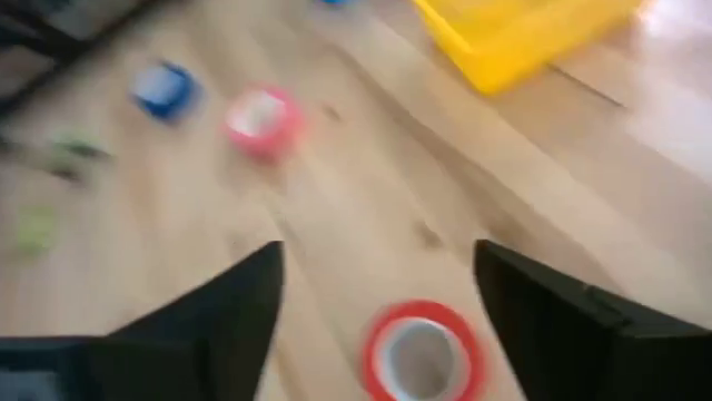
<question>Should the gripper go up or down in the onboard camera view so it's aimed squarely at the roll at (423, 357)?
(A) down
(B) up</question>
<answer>(A)</answer>
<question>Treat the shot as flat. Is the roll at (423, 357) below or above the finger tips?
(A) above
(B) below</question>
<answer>(B)</answer>
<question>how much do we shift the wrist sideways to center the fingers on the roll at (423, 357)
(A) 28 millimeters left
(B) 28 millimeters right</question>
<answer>(B)</answer>
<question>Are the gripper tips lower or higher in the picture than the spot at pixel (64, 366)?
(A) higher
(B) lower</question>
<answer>(A)</answer>
